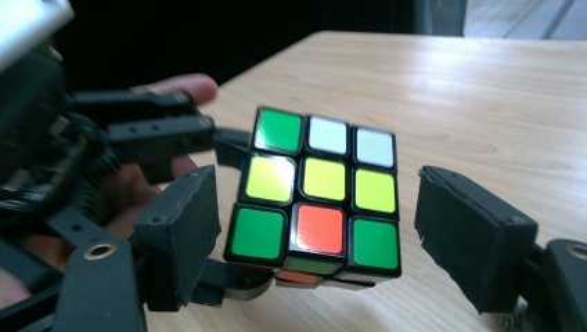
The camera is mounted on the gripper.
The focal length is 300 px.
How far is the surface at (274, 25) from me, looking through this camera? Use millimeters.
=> 1296
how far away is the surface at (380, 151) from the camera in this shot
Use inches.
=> 6
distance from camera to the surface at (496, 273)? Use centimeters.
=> 7
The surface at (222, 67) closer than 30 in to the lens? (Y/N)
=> N
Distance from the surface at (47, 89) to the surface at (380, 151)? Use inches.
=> 6
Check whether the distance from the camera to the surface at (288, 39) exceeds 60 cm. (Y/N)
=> Y
